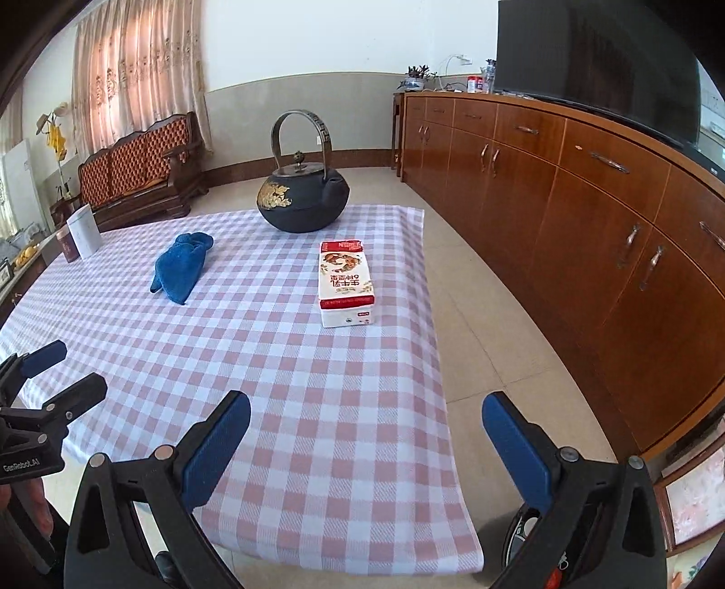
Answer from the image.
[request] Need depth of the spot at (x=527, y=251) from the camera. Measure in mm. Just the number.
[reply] 878
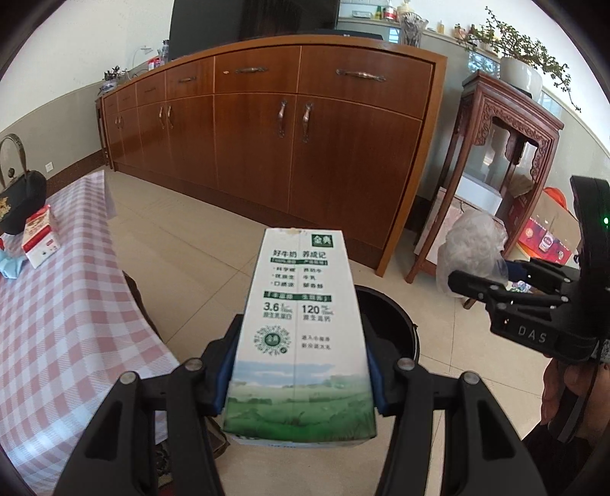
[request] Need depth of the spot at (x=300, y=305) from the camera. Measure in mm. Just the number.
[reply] 100
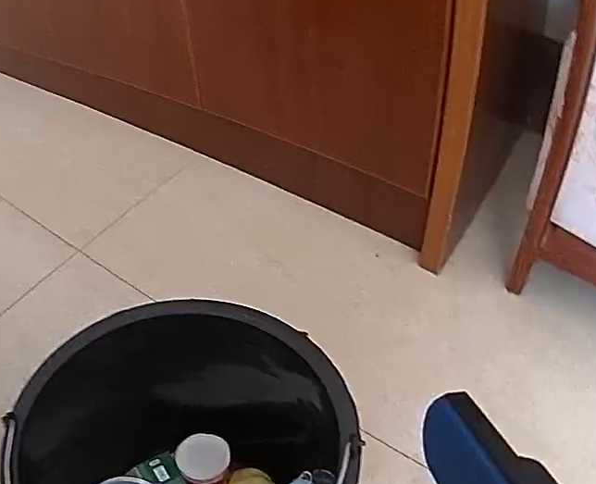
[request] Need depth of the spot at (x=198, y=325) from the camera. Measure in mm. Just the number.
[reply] 432
